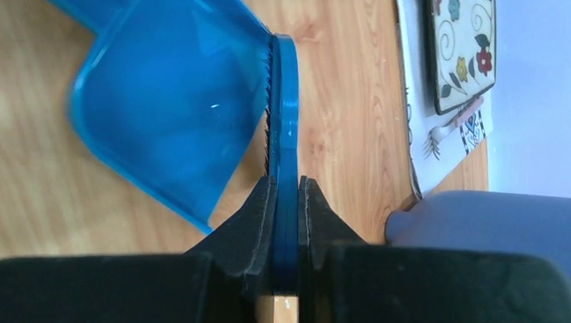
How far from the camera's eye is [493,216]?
1.183 ft

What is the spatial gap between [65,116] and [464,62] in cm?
47.6

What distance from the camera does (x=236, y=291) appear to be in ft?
0.153

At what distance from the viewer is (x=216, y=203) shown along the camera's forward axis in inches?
9.28

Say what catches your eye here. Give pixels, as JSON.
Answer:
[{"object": "blue brush", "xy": [283, 109]}]

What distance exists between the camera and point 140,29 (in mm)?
189

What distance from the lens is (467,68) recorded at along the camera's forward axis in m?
0.496

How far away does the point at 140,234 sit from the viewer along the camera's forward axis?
20.5 cm

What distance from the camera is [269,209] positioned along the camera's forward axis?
0.356 feet

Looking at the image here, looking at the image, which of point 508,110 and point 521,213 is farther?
point 508,110

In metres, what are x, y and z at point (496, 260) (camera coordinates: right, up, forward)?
(0.019, -0.009, 0.034)

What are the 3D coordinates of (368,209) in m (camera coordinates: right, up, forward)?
(0.081, -0.046, 0.372)

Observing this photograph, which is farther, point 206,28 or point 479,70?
point 479,70

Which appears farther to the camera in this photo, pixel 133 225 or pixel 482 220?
pixel 482 220

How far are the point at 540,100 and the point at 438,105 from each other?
0.892 feet

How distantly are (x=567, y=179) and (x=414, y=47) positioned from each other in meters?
0.385

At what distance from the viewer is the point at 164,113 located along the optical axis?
20.5 centimetres

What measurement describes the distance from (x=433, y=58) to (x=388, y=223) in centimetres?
19.2
